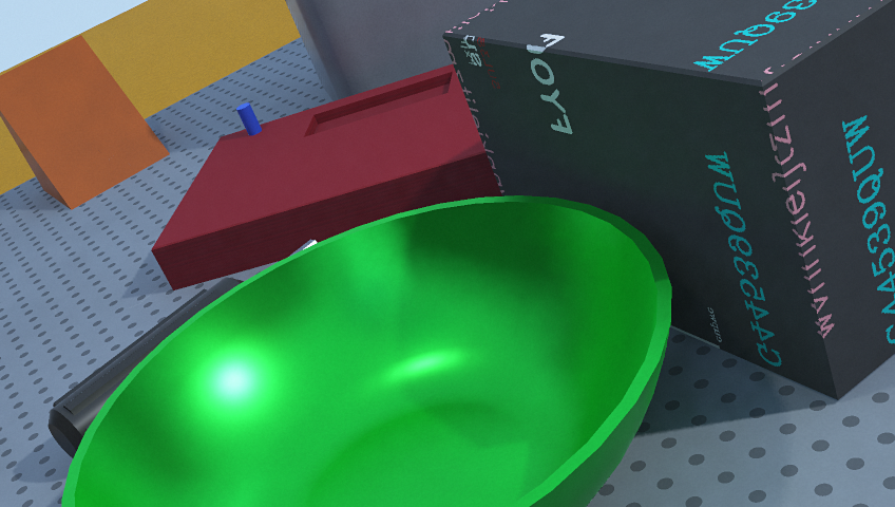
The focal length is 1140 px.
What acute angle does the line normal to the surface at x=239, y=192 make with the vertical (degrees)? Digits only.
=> 0
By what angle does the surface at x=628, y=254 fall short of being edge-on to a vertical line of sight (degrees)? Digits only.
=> 23
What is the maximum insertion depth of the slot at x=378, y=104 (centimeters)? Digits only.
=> 0.4
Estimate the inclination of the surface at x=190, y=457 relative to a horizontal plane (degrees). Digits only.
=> 50
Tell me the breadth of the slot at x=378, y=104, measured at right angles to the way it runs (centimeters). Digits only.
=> 2.3
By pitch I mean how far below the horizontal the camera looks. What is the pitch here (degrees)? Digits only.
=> 27
